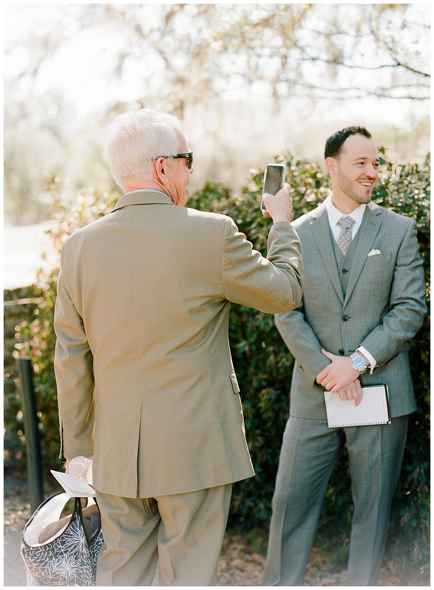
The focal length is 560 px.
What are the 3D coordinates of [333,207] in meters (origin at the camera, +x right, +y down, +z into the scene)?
(0.63, -0.48, 3.04)

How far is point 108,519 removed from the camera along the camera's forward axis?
2.15m

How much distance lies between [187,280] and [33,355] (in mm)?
3296

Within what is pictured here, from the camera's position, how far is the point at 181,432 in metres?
2.04

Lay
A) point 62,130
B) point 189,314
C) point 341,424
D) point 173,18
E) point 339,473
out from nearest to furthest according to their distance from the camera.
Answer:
point 189,314
point 341,424
point 339,473
point 173,18
point 62,130

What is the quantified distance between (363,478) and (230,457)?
1.12 m

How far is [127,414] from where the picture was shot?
207 centimetres

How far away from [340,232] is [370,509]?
1456 millimetres

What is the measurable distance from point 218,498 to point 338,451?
1.16 m

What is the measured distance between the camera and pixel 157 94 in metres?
7.43

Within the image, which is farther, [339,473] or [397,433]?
[339,473]

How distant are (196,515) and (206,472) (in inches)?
7.3

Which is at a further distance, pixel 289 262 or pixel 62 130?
pixel 62 130

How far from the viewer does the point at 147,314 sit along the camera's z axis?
2.00 metres

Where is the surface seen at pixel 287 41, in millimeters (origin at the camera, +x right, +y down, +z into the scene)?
(644, -2317, 5113)

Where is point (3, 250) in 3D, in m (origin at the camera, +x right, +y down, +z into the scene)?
(-1.38, -0.29, 3.60)

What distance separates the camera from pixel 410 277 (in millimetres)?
2807

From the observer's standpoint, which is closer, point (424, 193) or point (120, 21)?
point (424, 193)

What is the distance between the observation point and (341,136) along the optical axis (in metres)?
3.01

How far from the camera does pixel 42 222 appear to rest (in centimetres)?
1902

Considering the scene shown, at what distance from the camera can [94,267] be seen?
205 cm

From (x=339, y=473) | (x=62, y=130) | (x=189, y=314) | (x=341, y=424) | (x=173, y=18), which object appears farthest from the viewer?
(x=62, y=130)

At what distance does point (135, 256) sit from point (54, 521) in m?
1.20
